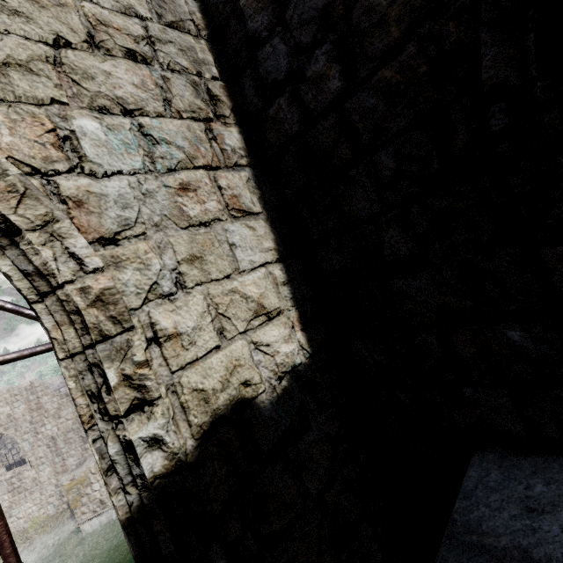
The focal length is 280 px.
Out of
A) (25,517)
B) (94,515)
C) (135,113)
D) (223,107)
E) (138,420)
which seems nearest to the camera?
(138,420)

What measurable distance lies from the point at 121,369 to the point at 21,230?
0.81 meters

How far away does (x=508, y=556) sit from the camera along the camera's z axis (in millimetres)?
1221

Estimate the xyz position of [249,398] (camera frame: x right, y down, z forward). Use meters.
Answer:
(-0.21, 0.77, 1.85)

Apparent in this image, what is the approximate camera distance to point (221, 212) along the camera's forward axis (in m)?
2.11

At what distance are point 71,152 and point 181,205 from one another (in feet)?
2.09

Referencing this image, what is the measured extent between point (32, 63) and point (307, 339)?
245 centimetres

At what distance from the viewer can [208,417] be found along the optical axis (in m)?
1.65

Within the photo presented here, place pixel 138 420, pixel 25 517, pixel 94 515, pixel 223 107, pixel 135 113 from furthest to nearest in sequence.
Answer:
pixel 25 517 > pixel 94 515 > pixel 223 107 > pixel 135 113 > pixel 138 420

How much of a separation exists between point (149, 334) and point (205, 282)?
48 centimetres

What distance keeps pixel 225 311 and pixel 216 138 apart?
1.42 m

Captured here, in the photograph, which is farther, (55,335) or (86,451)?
(86,451)

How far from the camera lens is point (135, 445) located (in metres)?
1.37

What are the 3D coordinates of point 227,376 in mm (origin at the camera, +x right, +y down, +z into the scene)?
(-345, 603, 1795)

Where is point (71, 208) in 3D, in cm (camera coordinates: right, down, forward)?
(-112, -39, 151)

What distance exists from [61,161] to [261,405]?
1.86m

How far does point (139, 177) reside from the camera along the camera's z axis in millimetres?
1789

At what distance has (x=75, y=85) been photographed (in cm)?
169

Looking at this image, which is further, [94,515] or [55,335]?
[94,515]

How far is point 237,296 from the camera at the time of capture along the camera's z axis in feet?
6.57

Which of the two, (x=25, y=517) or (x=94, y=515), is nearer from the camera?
(x=94, y=515)

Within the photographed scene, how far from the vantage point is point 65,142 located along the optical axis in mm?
1577

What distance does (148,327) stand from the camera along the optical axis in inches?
62.4
